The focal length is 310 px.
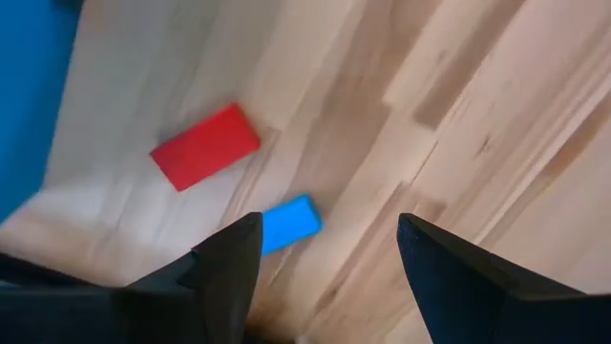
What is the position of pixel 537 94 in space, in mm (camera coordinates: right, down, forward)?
(152, -53, 202)

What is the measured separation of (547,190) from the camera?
0.230 meters

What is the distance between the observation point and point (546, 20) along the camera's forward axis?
0.185 metres

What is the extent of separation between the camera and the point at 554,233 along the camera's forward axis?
24.6cm

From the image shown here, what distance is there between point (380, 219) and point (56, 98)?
8.72 inches

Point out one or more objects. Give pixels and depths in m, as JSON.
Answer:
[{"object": "red block", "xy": [206, 146], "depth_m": 0.187}, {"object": "small blue block", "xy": [289, 223], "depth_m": 0.211}]

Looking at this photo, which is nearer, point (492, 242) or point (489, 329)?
point (489, 329)

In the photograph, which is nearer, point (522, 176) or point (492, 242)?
point (522, 176)

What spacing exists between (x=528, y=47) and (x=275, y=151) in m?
0.172

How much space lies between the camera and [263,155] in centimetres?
20.6

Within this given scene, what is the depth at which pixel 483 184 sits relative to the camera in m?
0.225

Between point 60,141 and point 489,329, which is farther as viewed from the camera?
point 60,141

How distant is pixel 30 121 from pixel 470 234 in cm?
29.5

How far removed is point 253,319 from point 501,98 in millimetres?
251

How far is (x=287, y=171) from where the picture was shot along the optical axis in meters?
0.211

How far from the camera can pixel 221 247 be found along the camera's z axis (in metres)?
0.077

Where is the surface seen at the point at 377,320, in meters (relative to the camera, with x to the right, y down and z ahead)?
(0.061, 0.128, 0.270)

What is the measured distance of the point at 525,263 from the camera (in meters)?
0.256
